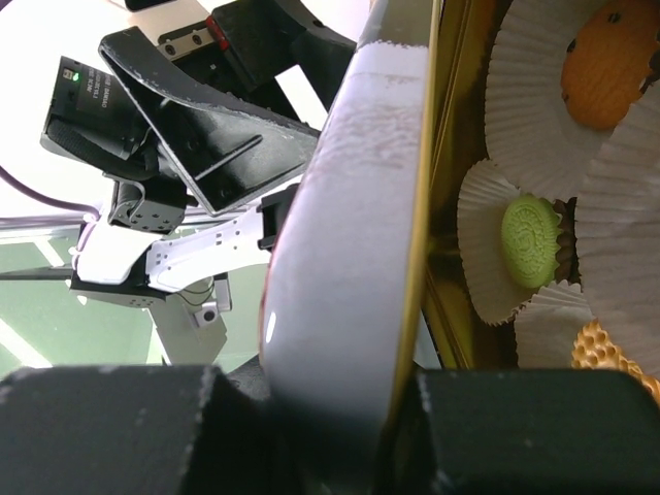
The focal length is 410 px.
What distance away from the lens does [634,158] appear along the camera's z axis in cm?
11.9

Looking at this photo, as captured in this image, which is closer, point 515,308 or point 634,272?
point 634,272

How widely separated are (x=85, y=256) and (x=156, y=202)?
20.0 centimetres

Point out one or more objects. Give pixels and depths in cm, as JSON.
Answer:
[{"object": "lid", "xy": [351, 206], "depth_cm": 6.3}]

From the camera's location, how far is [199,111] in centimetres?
21.1

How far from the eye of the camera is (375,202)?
0.063 m

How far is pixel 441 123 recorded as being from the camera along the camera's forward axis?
0.690ft

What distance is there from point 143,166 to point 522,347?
0.291 meters

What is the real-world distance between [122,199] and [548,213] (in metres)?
0.342

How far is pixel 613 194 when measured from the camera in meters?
0.127

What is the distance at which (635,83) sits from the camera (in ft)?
0.421

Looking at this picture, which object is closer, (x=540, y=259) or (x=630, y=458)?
(x=630, y=458)

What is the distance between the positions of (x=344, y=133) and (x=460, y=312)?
18.6 cm

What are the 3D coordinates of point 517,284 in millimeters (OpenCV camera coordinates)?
(92, 17, 202)

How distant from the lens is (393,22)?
9.6cm

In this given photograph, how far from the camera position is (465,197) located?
0.758 ft

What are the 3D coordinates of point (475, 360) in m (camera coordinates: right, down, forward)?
(0.077, 0.060, 0.221)

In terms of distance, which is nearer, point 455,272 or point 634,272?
point 634,272
